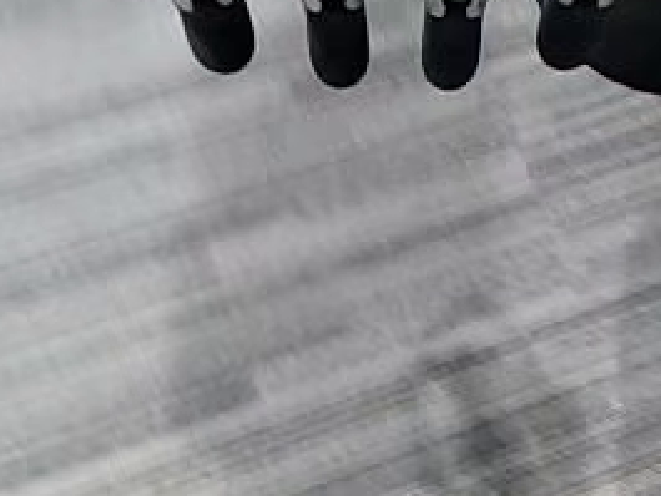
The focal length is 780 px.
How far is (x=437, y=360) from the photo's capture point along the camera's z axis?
0.606 m

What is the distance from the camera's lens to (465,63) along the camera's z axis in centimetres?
19.3

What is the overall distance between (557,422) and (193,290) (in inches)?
11.84

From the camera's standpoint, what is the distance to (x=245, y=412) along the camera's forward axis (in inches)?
23.77

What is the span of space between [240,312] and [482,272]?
7.50 inches

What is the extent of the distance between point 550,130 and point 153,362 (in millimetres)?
361

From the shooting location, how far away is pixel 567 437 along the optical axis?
597 mm

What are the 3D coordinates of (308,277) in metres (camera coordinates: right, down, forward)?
(-0.016, 0.023, 0.614)

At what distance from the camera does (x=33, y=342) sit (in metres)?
0.614

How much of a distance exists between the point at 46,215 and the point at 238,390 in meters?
0.194

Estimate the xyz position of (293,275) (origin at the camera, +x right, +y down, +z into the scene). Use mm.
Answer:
(-28, 22, 615)

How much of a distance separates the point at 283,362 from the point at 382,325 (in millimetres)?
81

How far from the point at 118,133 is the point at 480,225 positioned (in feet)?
0.946

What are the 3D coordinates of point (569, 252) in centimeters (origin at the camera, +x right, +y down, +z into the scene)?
(19.5, 0.4, 61.5)

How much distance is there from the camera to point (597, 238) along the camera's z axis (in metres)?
0.616

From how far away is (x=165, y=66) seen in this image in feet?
2.082

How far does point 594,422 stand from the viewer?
1.964 ft

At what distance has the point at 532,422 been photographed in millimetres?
599
